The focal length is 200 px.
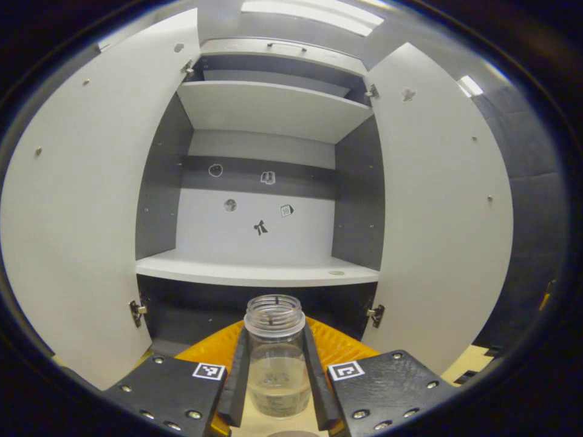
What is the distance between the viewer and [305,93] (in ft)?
1.259

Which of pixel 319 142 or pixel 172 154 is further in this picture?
pixel 319 142

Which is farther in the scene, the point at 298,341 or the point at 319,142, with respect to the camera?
the point at 319,142

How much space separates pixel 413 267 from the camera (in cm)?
27.4

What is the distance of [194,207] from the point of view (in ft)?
1.796

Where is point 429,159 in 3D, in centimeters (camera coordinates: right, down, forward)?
(23.5, -11.3, 25.4)

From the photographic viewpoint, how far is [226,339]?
0.329ft

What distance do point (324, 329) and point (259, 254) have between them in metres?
0.491

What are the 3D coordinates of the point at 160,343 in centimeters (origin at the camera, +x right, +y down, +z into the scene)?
(-26.8, 29.9, 25.3)

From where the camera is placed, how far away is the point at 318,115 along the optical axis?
479 millimetres

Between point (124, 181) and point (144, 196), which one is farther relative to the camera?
point (144, 196)

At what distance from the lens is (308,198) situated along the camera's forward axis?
63.7 centimetres

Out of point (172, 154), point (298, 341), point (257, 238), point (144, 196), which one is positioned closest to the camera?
point (298, 341)

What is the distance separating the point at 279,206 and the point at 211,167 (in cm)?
26.1

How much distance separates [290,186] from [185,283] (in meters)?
0.479

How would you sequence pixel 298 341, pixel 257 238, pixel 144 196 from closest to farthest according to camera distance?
1. pixel 298 341
2. pixel 144 196
3. pixel 257 238

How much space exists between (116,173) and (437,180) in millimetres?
482

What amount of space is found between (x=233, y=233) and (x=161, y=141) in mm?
370

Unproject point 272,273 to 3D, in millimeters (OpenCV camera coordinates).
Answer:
(-35, 119, 355)

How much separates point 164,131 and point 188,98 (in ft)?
0.489

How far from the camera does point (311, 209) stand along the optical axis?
0.638 m

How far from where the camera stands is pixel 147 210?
12.35 inches

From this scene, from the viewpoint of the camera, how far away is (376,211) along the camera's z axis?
0.409 m
